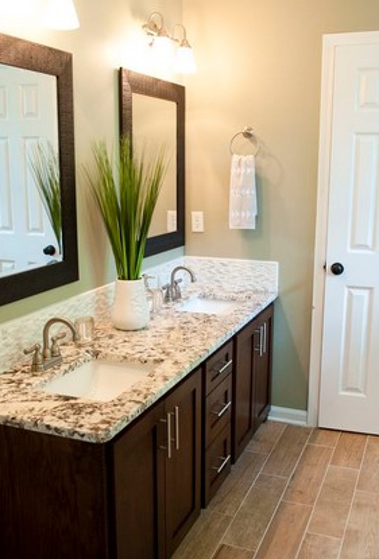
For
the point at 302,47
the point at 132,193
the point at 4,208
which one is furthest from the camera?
the point at 302,47

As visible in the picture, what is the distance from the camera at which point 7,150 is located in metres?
2.12

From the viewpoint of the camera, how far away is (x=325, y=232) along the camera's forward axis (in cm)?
336

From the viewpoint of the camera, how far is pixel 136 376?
92.0 inches

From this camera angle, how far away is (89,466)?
5.77 ft

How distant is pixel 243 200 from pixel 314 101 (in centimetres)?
65

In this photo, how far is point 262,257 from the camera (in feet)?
11.6

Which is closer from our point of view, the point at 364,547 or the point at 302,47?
the point at 364,547

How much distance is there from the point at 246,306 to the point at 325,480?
952 millimetres

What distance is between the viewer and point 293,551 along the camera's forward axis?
245cm

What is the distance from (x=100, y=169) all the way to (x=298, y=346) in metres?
1.63

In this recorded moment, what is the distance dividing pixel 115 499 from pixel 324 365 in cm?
196

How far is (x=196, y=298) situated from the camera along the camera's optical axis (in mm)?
3492

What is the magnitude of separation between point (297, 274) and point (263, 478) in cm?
115

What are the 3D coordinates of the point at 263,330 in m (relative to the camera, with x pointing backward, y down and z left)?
(-3.31, 0.28, -0.41)

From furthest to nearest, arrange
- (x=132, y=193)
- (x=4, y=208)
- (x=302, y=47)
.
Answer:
(x=302, y=47), (x=132, y=193), (x=4, y=208)

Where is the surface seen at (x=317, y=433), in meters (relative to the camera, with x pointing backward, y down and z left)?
(-3.51, 0.90, -0.75)

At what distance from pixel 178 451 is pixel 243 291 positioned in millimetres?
1426

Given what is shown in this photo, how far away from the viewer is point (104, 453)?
175 cm

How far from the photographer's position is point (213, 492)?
276 centimetres

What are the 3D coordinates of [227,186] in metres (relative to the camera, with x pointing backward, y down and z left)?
(-3.53, -0.54, -0.22)

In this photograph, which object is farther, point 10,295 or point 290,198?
point 290,198
